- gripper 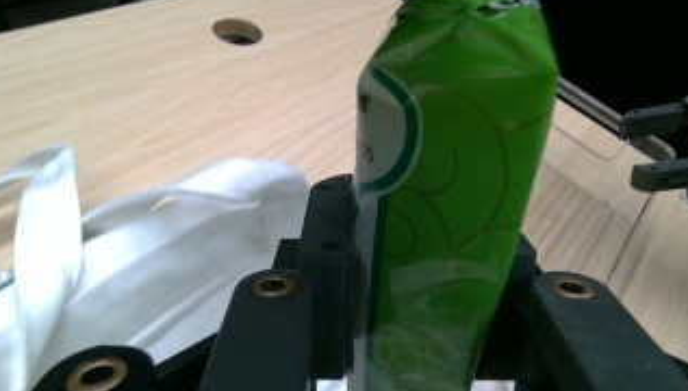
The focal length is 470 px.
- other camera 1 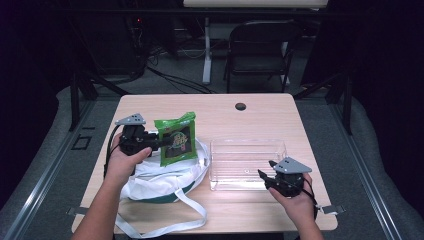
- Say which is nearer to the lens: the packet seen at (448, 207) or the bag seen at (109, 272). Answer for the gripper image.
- the packet
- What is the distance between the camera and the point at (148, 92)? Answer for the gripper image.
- 39.7 centimeters
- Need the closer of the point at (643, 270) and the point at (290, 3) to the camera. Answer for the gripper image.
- the point at (643, 270)
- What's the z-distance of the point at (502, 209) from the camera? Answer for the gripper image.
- 6.6 centimeters
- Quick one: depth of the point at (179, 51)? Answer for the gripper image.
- 44.3 centimeters
